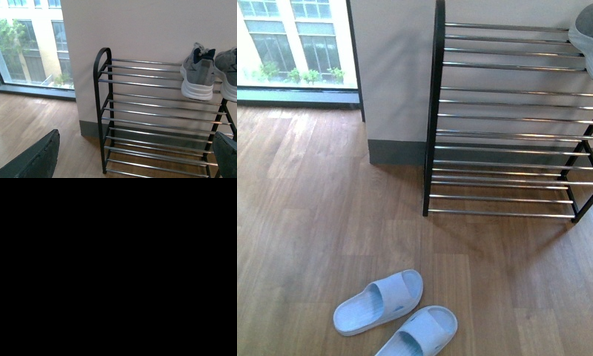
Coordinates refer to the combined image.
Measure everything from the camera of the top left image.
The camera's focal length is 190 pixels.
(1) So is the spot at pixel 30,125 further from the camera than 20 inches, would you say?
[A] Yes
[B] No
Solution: A
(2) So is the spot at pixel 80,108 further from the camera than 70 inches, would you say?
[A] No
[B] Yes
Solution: A
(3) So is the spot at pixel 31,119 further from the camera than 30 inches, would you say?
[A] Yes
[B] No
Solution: A
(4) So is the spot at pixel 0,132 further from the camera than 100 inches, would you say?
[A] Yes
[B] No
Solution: B
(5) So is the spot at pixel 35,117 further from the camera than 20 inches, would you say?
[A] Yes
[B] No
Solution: A
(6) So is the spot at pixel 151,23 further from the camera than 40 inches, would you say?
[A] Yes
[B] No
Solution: B
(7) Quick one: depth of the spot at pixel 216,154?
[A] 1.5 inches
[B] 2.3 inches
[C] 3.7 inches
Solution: C
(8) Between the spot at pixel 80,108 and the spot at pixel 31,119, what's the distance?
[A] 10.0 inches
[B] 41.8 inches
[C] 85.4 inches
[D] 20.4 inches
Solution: D
